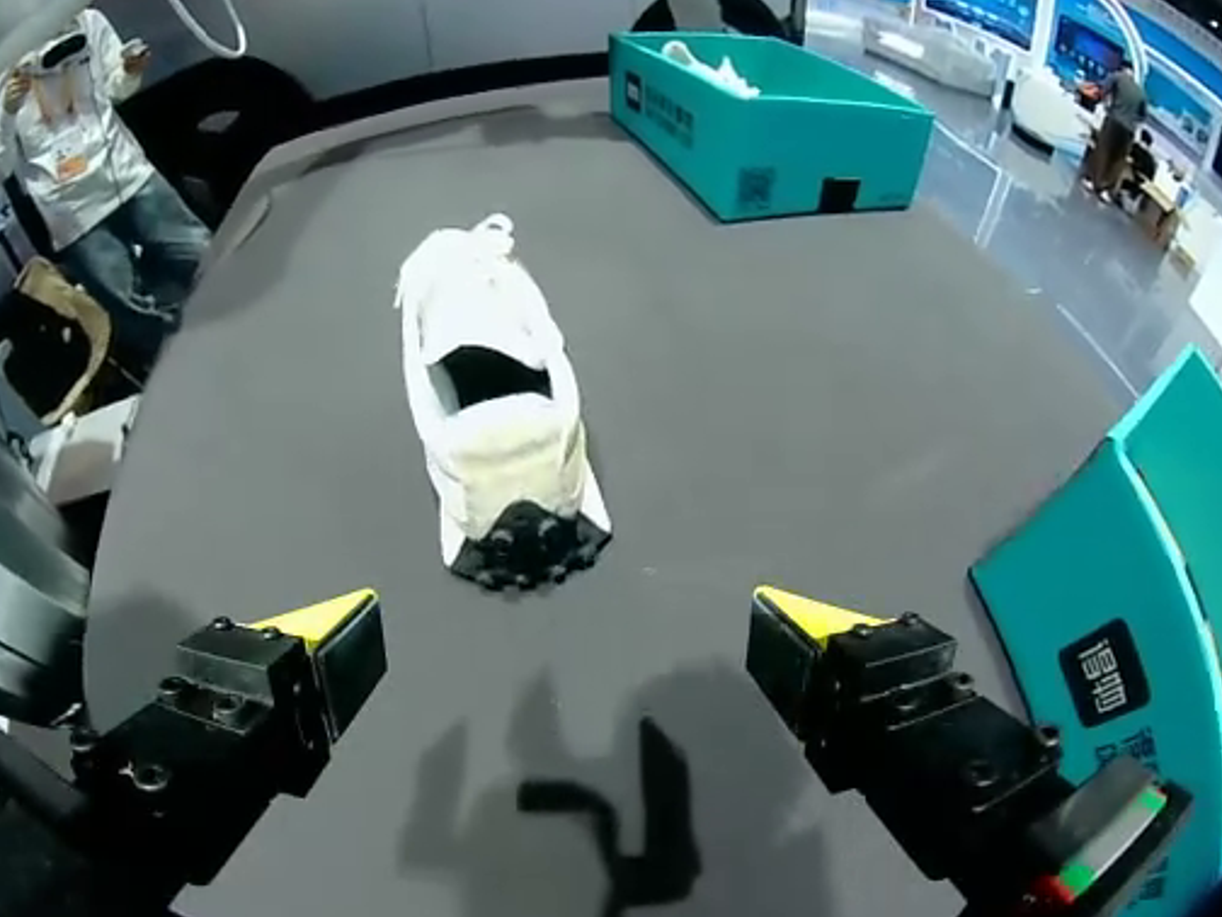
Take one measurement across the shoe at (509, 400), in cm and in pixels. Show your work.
Physical span ≈ 7.7 cm
Endpoints: (415, 424), (575, 385)
Span in pixels = √((575 − 415)² + (424 − 385)²) = 165 px
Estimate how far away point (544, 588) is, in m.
0.267
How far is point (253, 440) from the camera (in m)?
0.344
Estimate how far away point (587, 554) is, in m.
0.266
